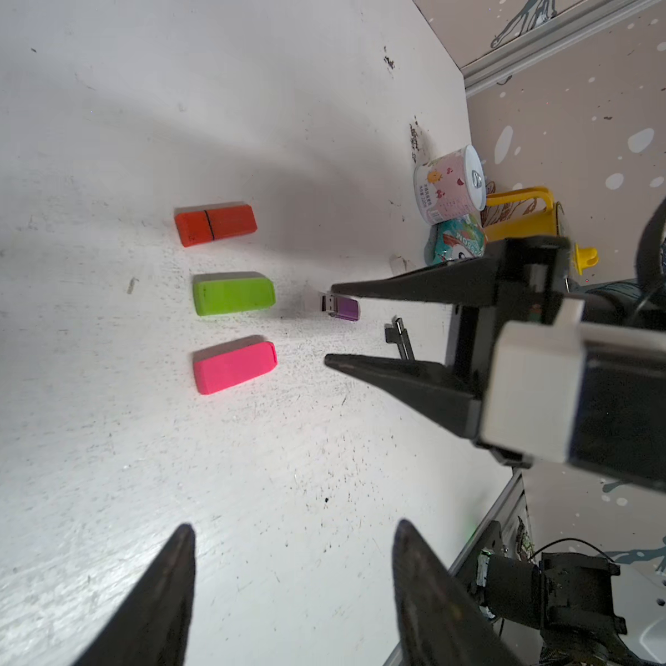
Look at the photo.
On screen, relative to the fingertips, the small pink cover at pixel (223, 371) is higher.
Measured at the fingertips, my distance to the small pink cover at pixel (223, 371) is 122 mm.
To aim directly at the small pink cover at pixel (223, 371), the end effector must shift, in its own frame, down.
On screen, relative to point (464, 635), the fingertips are higher.
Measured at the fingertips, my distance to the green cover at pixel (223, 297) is 142 mm.
